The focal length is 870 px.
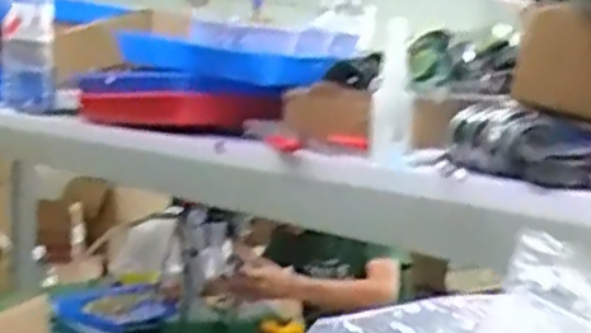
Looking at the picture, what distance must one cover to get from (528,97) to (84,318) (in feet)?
4.931

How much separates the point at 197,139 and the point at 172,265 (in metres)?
0.959

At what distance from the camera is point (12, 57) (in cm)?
130.9

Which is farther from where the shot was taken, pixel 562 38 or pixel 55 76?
pixel 55 76

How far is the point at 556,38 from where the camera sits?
595mm

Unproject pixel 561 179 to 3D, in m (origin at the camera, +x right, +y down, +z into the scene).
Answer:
(0.170, 0.009, 0.556)

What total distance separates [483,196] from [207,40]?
385mm

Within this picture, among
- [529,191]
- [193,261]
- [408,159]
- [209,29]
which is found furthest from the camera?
[193,261]

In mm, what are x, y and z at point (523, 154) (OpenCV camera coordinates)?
(141, -7, 539)

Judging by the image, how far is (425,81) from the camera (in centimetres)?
73.1

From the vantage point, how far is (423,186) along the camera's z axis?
0.607 metres

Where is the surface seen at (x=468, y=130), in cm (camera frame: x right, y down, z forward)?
(12.4, -2.6, 62.5)

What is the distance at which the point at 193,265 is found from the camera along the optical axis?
1879 mm

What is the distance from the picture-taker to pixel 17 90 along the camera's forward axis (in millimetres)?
1315

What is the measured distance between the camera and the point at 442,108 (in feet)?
2.331

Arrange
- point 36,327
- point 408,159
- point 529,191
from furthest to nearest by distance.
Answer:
1. point 36,327
2. point 408,159
3. point 529,191

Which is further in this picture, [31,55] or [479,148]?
[31,55]

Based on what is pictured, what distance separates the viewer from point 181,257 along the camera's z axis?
1888 mm

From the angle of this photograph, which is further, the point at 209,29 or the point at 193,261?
the point at 193,261

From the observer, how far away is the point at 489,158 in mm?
590

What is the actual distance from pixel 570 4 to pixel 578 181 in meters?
0.123

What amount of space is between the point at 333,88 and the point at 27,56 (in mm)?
719

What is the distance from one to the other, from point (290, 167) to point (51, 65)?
0.602 metres
